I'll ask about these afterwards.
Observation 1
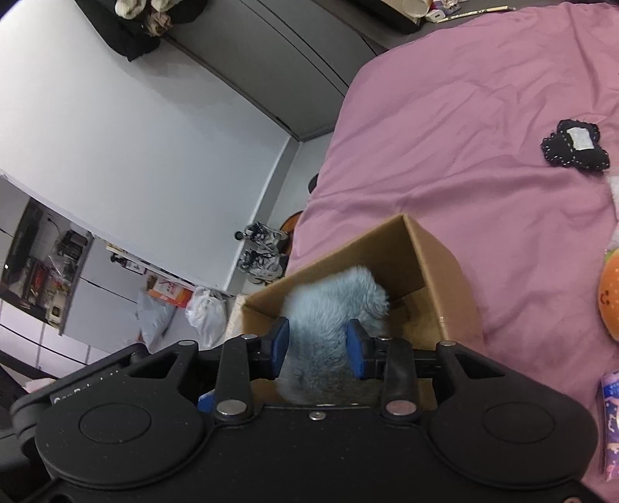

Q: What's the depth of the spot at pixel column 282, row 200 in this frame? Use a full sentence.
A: The picture puts the spot at pixel column 282, row 200 at a depth of 141.9 cm.
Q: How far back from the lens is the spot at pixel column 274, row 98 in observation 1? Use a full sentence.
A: In camera coordinates, the spot at pixel column 274, row 98 in observation 1 has a depth of 130.5 cm.
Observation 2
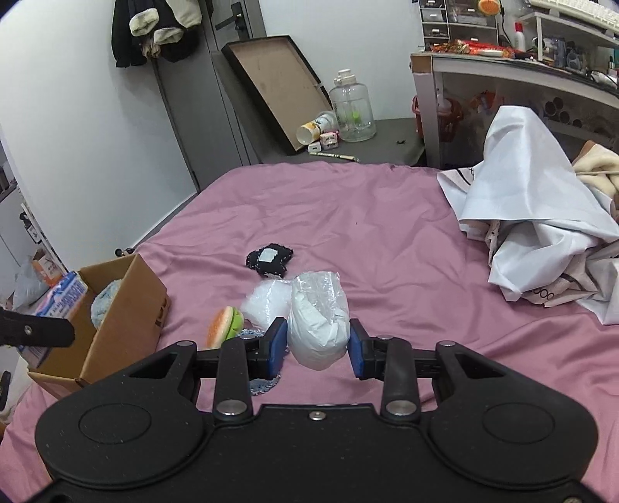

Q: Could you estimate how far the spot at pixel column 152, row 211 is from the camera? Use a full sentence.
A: From the lens, the spot at pixel column 152, row 211 is about 145.0 cm away.
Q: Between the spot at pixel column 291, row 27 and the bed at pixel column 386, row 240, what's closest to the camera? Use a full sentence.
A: Of the spot at pixel column 291, row 27 and the bed at pixel column 386, row 240, the lower depth value goes to the bed at pixel column 386, row 240.
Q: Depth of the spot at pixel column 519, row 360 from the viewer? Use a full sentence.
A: Looking through the camera, the spot at pixel column 519, row 360 is about 21.4 cm away.
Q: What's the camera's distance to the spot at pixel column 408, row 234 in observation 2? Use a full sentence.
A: The depth at the spot at pixel column 408, row 234 in observation 2 is 38.5 cm.
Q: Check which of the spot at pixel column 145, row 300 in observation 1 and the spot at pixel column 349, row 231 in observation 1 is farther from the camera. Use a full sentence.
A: Of the spot at pixel column 145, row 300 in observation 1 and the spot at pixel column 349, row 231 in observation 1, the one with the larger depth is the spot at pixel column 145, row 300 in observation 1.
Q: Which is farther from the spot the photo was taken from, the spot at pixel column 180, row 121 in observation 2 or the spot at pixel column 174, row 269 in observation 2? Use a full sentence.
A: Ranking the spot at pixel column 180, row 121 in observation 2 and the spot at pixel column 174, row 269 in observation 2 by depth, the farther comes out as the spot at pixel column 180, row 121 in observation 2.
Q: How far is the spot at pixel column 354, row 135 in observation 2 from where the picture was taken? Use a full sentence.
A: The distance between the lens and the spot at pixel column 354, row 135 in observation 2 is 82.7 cm.
